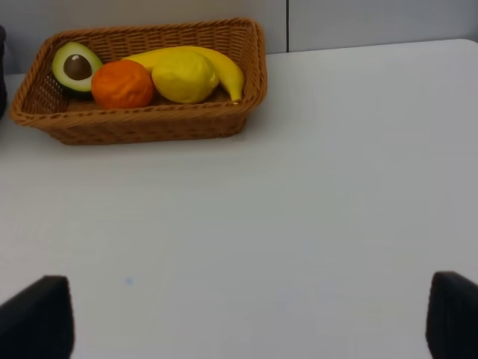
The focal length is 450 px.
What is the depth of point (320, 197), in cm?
48.0
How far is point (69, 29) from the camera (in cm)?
63.8
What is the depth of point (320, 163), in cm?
51.3
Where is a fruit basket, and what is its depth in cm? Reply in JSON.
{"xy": [42, 106], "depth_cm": 56.3}
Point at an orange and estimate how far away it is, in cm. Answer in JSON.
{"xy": [122, 84], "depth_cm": 53.8}
